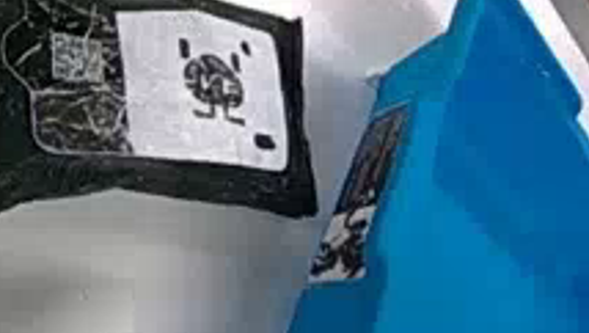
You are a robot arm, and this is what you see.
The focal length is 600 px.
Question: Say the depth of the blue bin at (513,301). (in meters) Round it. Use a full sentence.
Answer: From the viewpoint of this photo, the blue bin at (513,301) is 0.39 m away.

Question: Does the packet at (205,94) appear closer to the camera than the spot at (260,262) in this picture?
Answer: yes

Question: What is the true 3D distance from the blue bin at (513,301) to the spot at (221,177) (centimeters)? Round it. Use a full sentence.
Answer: The actual distance between the blue bin at (513,301) and the spot at (221,177) is close to 26 cm.

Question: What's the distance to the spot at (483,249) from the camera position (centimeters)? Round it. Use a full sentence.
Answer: Measured from the camera, the spot at (483,249) is 37 cm away.

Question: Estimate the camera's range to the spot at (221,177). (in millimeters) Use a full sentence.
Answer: The spot at (221,177) appears at a camera distance of 215 mm.

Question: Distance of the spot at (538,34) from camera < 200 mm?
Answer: no

